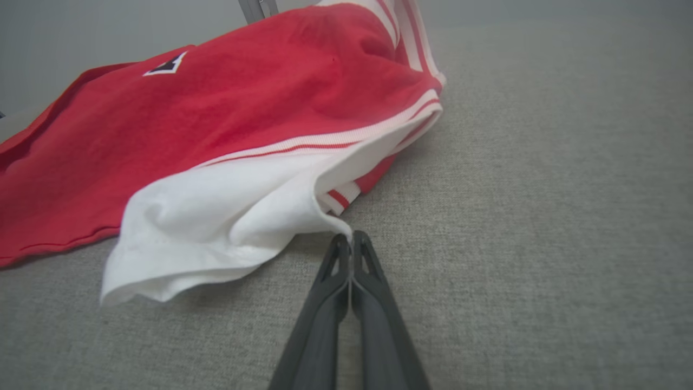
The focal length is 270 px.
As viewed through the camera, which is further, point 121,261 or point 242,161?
point 242,161

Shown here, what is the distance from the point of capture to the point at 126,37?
599mm

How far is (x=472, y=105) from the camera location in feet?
0.538

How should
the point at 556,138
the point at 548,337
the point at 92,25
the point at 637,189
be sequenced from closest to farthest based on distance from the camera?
the point at 548,337 < the point at 637,189 < the point at 556,138 < the point at 92,25

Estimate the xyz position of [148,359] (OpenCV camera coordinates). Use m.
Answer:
(-0.073, 0.061, 0.096)

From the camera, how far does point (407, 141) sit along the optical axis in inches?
4.88

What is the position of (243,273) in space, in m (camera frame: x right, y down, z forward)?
(-0.039, 0.030, 0.102)

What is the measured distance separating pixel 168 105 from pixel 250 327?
12.2 cm

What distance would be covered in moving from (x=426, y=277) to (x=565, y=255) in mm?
52

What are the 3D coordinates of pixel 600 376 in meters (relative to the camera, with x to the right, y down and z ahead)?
(0.074, 0.053, 0.072)

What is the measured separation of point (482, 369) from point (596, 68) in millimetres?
219

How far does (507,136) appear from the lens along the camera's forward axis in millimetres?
142

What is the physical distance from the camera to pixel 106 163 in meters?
0.143

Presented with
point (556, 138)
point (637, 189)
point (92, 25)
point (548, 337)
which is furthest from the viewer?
point (92, 25)

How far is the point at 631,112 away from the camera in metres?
0.143

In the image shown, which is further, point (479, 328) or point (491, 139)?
point (491, 139)

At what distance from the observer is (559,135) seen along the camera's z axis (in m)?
0.138

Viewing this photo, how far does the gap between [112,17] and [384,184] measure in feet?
2.604

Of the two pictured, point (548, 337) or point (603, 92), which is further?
point (603, 92)

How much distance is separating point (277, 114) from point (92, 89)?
229mm

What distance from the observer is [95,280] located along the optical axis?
0.124 meters

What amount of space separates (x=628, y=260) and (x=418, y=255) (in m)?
0.074

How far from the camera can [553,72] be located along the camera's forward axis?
18.1 cm
